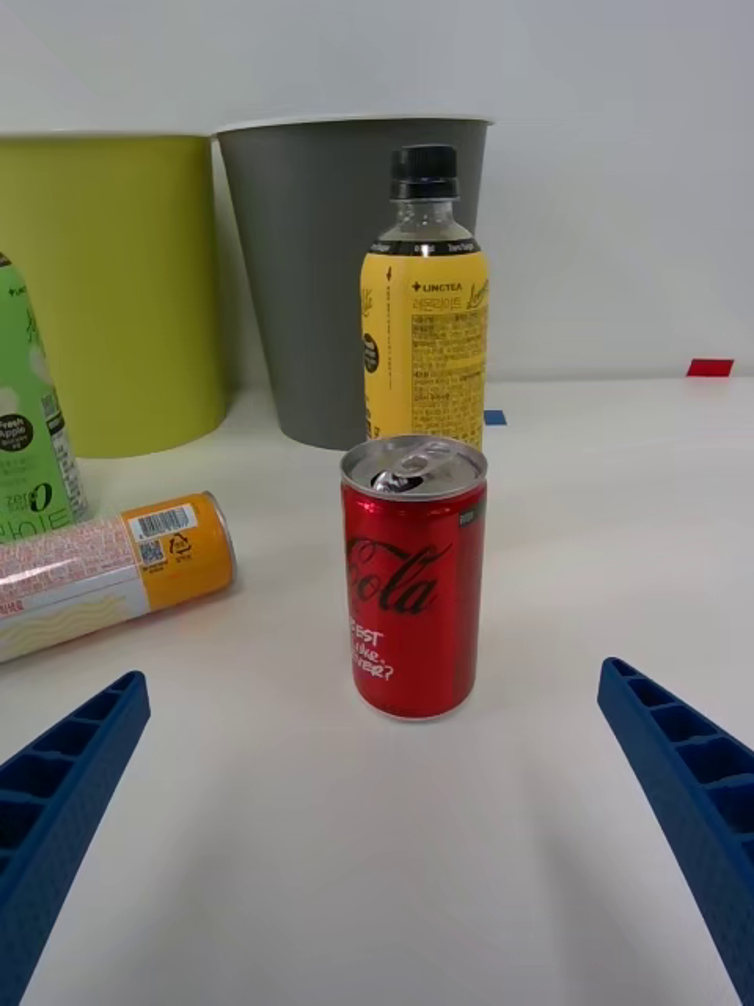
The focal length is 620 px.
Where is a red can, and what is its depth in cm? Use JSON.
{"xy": [415, 528], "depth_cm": 20.1}
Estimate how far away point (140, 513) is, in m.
0.31
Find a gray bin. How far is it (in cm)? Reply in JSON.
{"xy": [307, 214], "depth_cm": 39.8}
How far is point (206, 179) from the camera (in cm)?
45.7
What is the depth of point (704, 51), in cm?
50.0
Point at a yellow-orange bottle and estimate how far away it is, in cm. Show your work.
Pixel: (424, 294)
Edges: (362, 296), (487, 296)
Span in pixels = 487 - 362 = 125 px
True span ≈ 5.9 cm
Distance from the camera = focal length × true span / span in pixels = 620 × 5.9 / 125 = 29.3 cm
